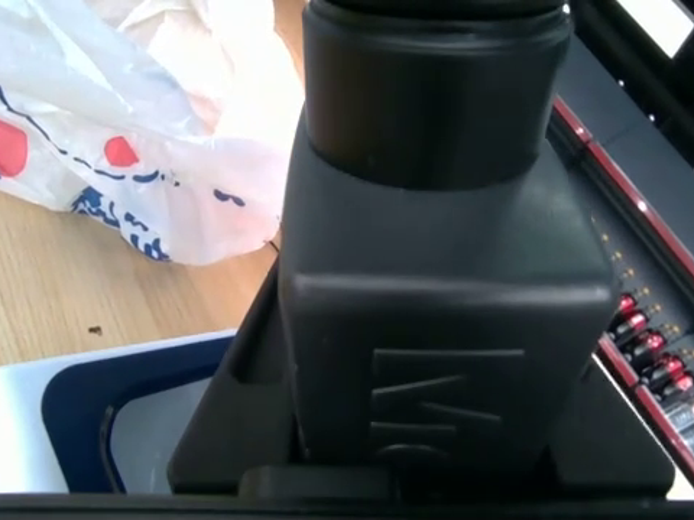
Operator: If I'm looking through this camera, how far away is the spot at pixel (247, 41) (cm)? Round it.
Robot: 31cm
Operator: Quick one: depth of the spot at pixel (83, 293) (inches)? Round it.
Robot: 8in
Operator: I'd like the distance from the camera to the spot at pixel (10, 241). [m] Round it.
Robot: 0.19m
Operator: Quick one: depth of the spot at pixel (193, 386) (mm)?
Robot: 122mm
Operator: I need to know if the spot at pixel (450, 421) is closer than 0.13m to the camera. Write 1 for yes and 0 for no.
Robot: 1
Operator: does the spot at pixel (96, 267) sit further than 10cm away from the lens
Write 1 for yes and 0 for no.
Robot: 1
